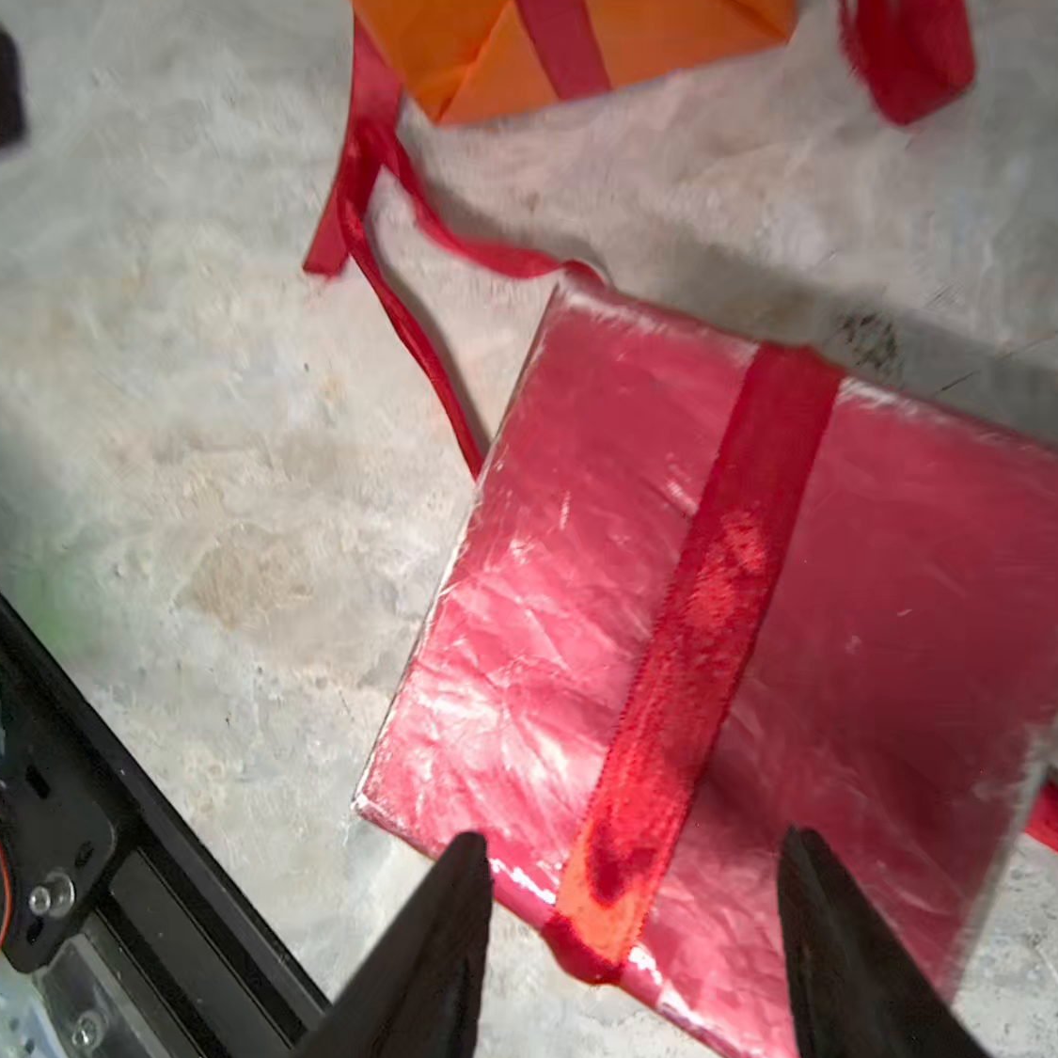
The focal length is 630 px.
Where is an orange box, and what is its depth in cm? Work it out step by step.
Pixel: (506, 31)
Endpoints: (371, 35), (788, 35)
Apparent span = 788 - 371 = 417 px
Actual span ~ 13.9 cm
Distance = focal length * actual span / apparent span = 630 * 13.9 / 417 = 21.0 cm
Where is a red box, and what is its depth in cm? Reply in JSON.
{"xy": [957, 552], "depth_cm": 12.7}
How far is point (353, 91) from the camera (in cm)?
25.5
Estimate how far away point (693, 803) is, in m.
0.131
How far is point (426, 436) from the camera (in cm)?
23.8
